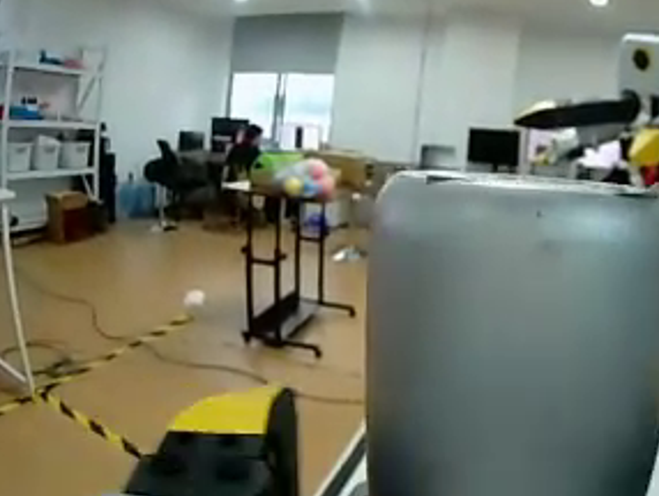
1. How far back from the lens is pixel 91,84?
4.31m
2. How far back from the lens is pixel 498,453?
0.06m
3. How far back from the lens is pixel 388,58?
4.62m
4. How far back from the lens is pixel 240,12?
5.23m
